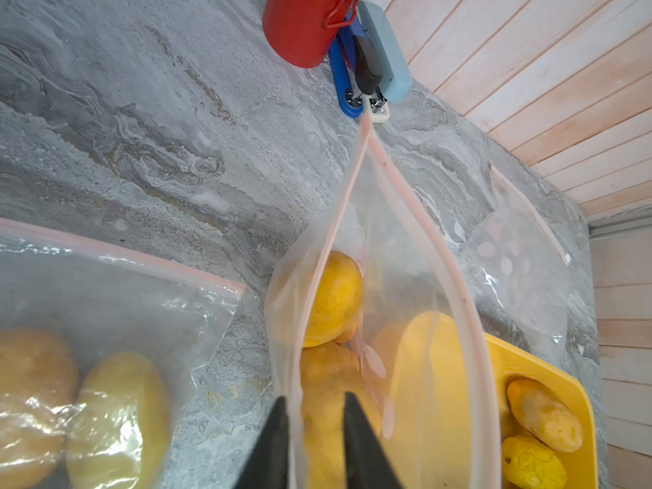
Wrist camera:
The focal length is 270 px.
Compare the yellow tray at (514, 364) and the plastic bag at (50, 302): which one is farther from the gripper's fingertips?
yellow tray

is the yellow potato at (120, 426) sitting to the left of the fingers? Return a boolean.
True

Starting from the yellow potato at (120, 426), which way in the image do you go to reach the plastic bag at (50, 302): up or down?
up

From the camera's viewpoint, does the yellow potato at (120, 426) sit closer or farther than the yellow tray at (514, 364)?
closer

